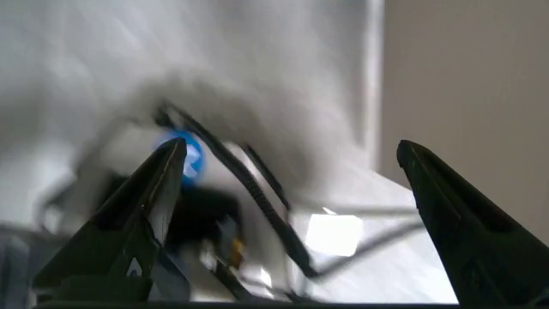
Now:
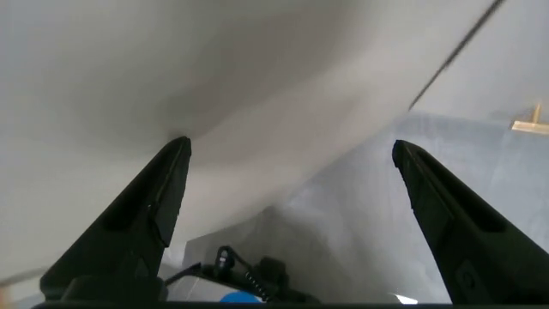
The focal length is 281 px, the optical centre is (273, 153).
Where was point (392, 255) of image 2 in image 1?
[363, 132]
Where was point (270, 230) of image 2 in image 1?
[254, 119]
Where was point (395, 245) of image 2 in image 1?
[366, 123]
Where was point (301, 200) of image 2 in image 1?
[283, 89]
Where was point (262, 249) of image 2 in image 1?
[247, 137]
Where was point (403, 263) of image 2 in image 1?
[372, 138]
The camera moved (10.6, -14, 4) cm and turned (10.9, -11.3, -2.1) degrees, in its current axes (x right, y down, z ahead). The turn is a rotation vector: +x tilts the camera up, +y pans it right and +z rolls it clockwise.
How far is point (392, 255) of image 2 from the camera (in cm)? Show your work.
Match in image 1: (363, 132)
Lens distortion: small
Without the rotation = (363, 132) rotated by (-10.9, 11.3, 2.1) degrees = (430, 191)
Parallax in y = 191 - 255 = -64 px
Pixels from centre = 191 - 153 = 38 px
Depth = (focal length · move down - pixels from centre · move ahead) / parallax = (281 · (-14) - 38 · 4) / (-64) = (-3934 - 152) / (-64) = -4086 / (-64) = 63.8 cm
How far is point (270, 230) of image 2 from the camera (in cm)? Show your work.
Match in image 1: (254, 119)
Lens distortion: small
Without the rotation = (254, 119) rotated by (-10.9, 11.3, 2.1) degrees = (310, 173)
Parallax in y = 173 - 230 = -57 px
Pixels from centre = 173 - 153 = 20 px
Depth = (focal length · move down - pixels from centre · move ahead) / parallax = (281 · (-14) - 20 · 4) / (-57) = (-3934 - 80) / (-57) = -4014 / (-57) = 70.4 cm
